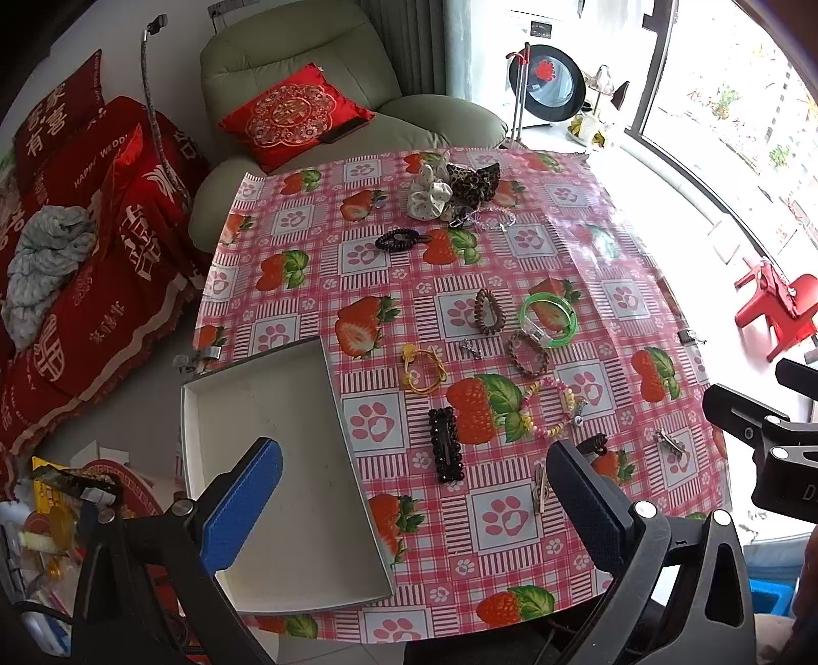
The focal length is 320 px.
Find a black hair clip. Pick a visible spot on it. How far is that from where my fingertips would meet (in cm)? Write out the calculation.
Where the fingertips would meet: at (411, 431), depth ≈ 13.1 cm
Black hair clip: at (441, 419), depth ≈ 33.0 cm
Forward = object depth - fingertip depth = 33.0 - 13.1 = 19.9 cm
Right of the fingertips ≈ 3.1 cm
Down from the fingertips ≈ 3.9 cm
Distance = √(forward² + right² + down²) = √(19.9² + 3.1² + 3.9²) = 20.5 cm
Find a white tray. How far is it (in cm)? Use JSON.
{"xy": [311, 555], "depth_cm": 27.1}
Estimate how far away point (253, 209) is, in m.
0.525
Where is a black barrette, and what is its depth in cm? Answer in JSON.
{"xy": [399, 239], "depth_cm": 44.5}
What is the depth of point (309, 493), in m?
0.302
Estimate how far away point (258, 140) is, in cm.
77.3
